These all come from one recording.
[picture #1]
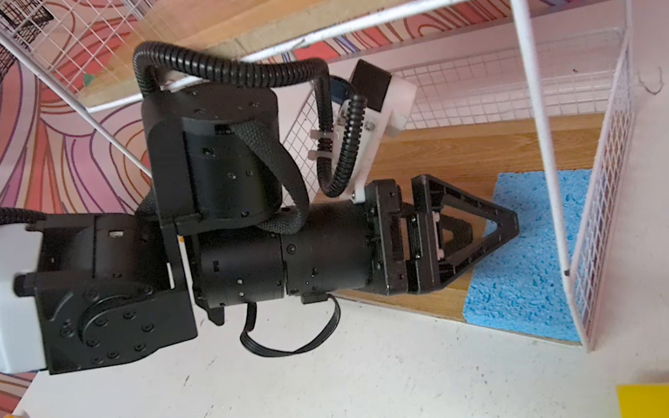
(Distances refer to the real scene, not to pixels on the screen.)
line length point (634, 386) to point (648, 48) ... 30 centimeters
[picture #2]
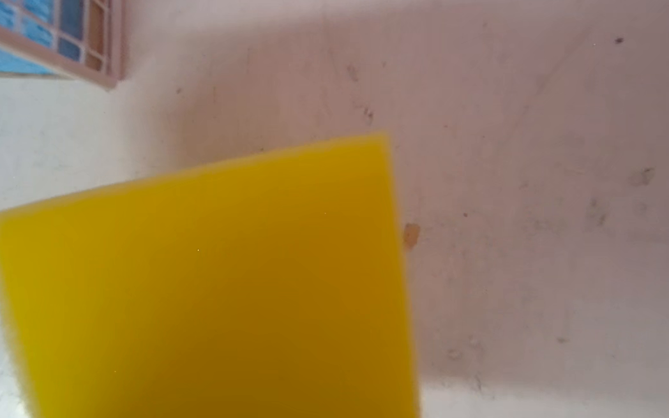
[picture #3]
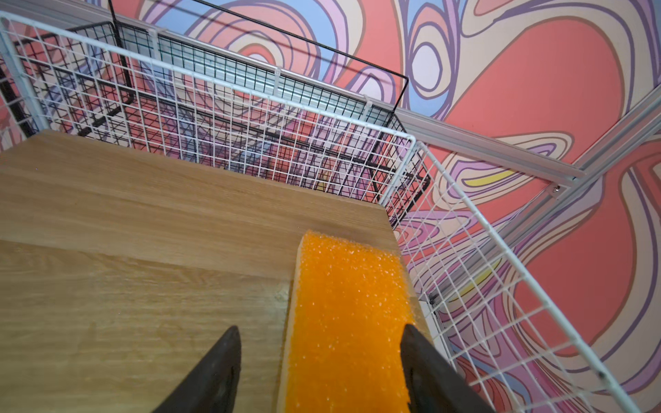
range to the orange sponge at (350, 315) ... 12 centimeters
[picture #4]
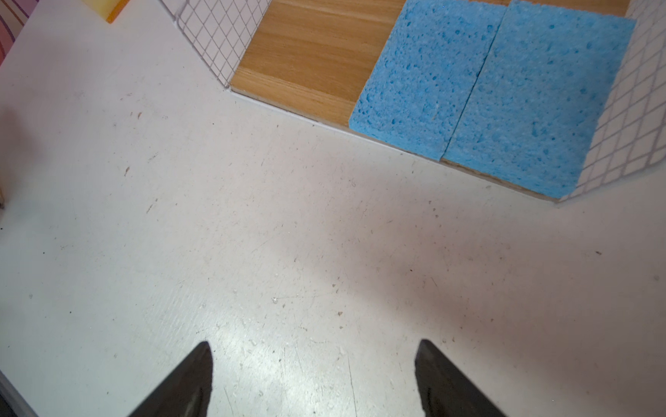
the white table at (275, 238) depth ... 22 centimeters
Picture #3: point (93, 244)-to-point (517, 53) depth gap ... 21 centimeters
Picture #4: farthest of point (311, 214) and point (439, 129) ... point (311, 214)
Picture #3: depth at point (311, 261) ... 14 centimeters
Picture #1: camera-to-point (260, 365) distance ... 42 centimeters
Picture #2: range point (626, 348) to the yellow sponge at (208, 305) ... 13 centimeters
